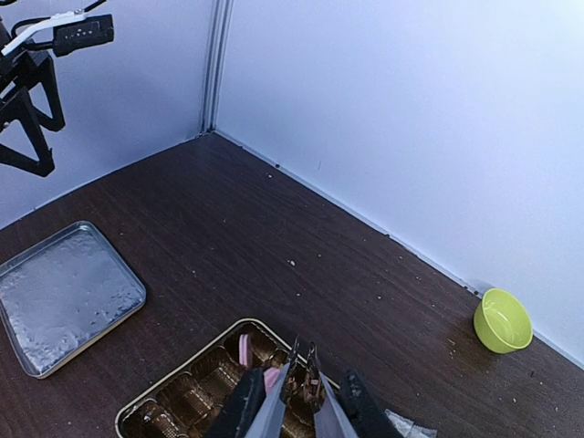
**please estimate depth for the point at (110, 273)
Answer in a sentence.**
As far as I can tell, the point at (110, 273) is 35.3 cm from the camera.

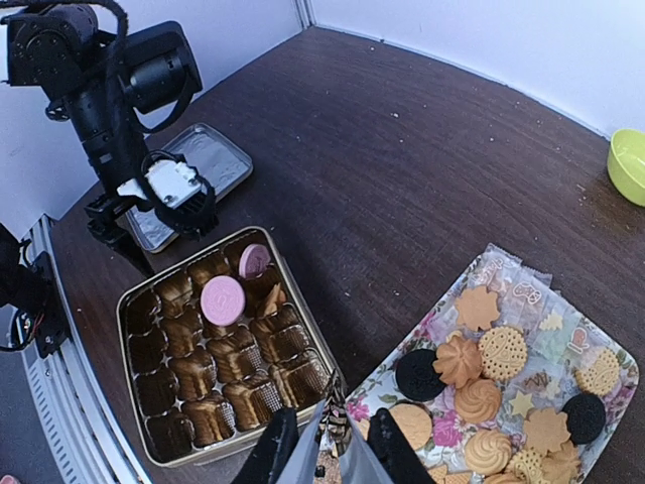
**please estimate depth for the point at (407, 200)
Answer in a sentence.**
As far as I can tell, the point at (407, 200) is 37.7 cm from the camera.

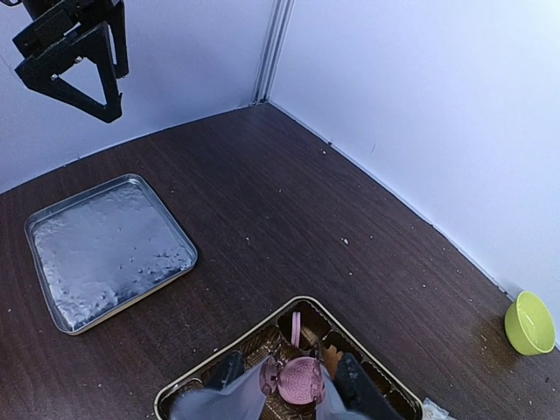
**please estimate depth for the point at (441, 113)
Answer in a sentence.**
As far as I can tell, the point at (441, 113) is 43.8 cm from the camera.

